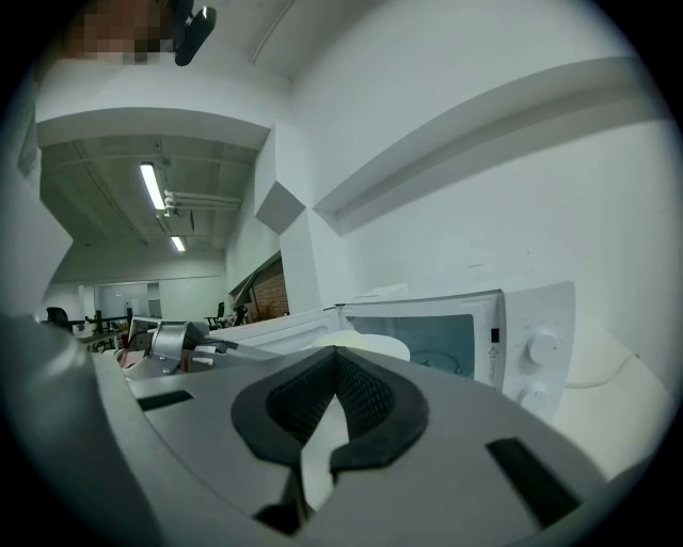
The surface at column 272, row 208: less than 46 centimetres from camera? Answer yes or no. no
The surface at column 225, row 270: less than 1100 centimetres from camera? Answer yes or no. yes
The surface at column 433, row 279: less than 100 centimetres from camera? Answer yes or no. yes
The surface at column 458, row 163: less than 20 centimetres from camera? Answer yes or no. no
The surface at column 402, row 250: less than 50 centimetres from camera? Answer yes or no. no
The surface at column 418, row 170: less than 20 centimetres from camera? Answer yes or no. no
